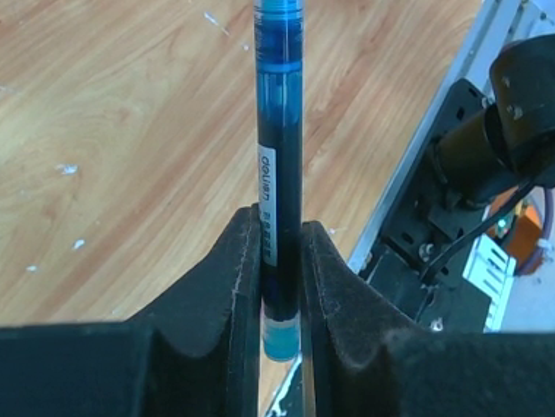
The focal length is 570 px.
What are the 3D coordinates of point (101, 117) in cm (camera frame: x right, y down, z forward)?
(-10.5, -5.4, 33.7)

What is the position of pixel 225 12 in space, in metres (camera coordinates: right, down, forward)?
(-0.038, -0.145, 0.411)

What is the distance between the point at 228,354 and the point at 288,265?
0.052 metres

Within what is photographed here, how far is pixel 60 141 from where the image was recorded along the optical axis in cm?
32.0

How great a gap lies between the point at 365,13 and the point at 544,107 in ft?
0.673

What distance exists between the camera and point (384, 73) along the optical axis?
47.0 cm

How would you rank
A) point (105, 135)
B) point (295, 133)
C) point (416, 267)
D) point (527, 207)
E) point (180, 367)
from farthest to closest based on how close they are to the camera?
point (527, 207), point (416, 267), point (105, 135), point (295, 133), point (180, 367)

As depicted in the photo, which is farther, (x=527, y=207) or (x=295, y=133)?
(x=527, y=207)

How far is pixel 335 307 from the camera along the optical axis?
8.8 centimetres

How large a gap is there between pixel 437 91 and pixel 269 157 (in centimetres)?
41.3

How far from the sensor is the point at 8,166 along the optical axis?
0.302 metres

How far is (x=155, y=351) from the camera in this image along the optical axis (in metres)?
0.041

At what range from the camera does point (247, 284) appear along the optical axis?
0.340ft

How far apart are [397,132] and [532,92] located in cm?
12.7

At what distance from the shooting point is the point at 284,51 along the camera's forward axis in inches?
4.28

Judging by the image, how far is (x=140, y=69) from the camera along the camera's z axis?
14.20 inches

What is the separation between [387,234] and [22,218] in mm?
233

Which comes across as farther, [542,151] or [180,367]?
[542,151]

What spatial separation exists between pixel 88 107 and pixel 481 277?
0.306 metres

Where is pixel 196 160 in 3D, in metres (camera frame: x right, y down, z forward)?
(-0.051, -0.031, 0.357)

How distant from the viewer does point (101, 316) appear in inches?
11.78

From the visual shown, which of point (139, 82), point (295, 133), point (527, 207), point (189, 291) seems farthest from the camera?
point (527, 207)

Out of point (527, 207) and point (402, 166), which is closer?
point (402, 166)
